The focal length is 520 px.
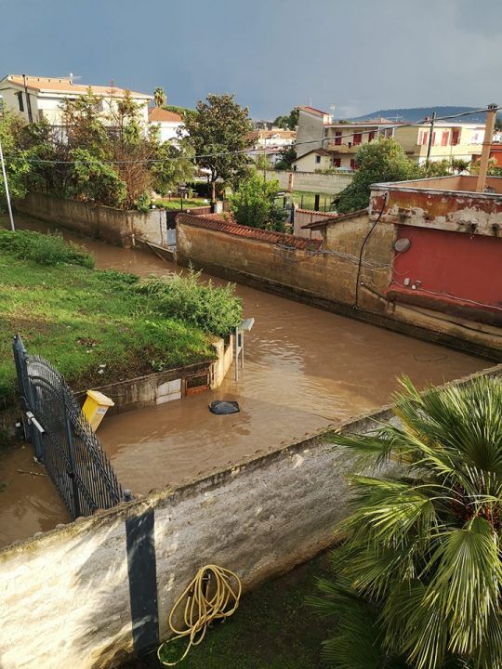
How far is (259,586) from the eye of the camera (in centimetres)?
634

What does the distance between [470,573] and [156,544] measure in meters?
2.96

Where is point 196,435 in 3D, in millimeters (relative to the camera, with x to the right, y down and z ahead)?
(-1061, 1968, 10062)

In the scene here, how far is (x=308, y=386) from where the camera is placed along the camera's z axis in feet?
40.6

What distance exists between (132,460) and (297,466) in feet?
13.7

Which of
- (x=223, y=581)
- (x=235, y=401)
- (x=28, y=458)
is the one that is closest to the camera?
(x=223, y=581)

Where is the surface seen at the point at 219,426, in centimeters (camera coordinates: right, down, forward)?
(-63, 186, 1039)

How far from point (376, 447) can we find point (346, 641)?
5.35ft

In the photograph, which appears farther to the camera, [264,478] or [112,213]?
[112,213]

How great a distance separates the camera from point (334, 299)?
18.0 m

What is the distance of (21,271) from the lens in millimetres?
17203

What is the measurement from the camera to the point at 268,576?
6406 mm

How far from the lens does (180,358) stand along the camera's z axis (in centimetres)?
1122

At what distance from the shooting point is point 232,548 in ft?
19.1

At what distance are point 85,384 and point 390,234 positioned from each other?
10.4 m

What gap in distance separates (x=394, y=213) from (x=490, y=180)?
671cm

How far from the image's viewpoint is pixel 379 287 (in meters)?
16.6

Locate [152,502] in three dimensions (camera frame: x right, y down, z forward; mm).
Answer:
(-929, 1589, 4883)

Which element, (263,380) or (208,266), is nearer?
(263,380)

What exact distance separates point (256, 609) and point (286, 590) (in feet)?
1.55

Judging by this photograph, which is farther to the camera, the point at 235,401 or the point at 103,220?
the point at 103,220

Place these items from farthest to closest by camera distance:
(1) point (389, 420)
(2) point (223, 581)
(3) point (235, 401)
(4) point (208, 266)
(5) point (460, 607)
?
1. (4) point (208, 266)
2. (3) point (235, 401)
3. (1) point (389, 420)
4. (2) point (223, 581)
5. (5) point (460, 607)

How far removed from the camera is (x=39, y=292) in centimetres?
1495
